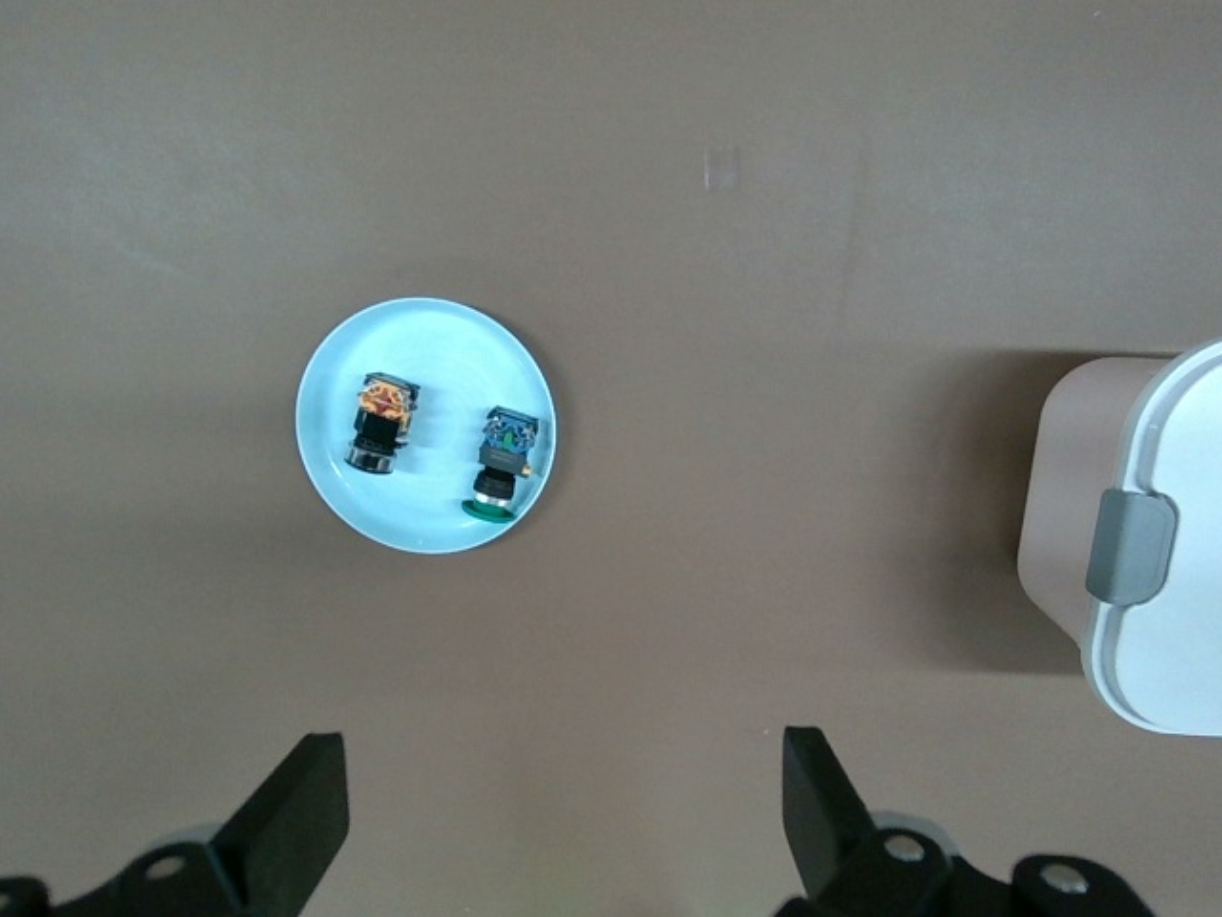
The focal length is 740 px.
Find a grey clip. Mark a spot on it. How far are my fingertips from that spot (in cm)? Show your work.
Where the fingertips would meet: at (570, 746), depth ≈ 16.4 cm
Grey clip: at (1127, 545), depth ≈ 40.8 cm
Forward = object depth − fingertip depth = 40.8 − 16.4 = 24.4 cm
Right of the fingertips ≈ 29.4 cm
Down from the fingertips ≈ -1.8 cm
Straight-line distance = √(forward² + right² + down²) = √(24.4² + 29.4² + (-1.8)²) = 38.2 cm
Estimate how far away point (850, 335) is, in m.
0.534
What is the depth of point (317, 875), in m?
0.136
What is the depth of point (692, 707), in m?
0.598
